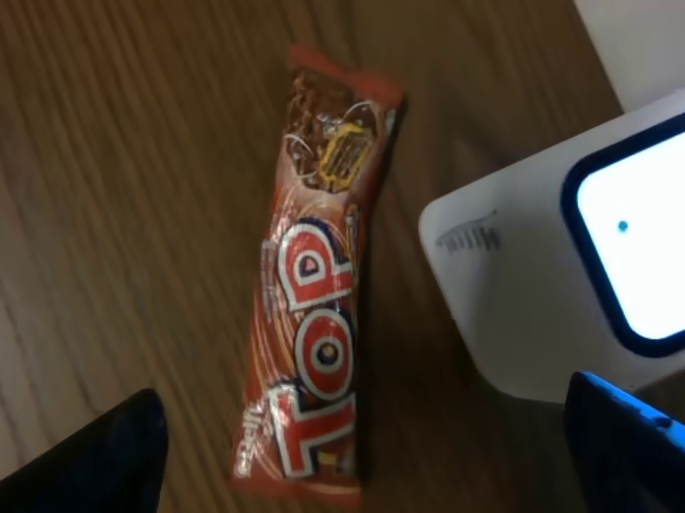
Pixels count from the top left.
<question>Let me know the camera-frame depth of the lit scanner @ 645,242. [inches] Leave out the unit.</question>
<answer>5.8</answer>
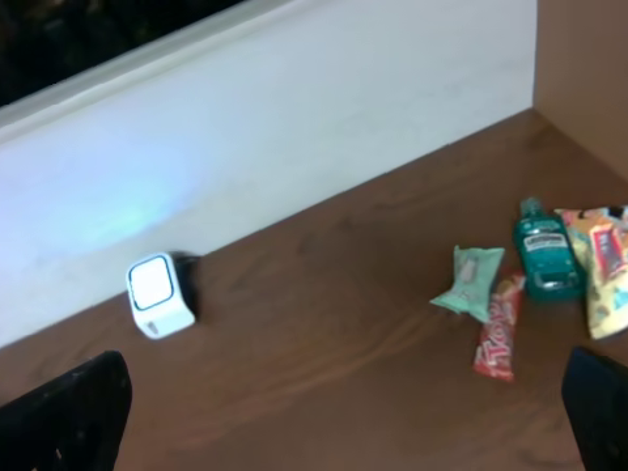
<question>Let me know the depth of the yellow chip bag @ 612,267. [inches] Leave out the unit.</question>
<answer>20.8</answer>
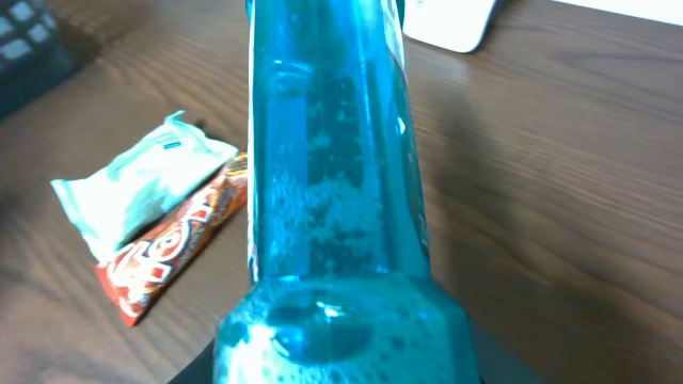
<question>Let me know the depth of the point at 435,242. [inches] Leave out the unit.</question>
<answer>9.8</answer>
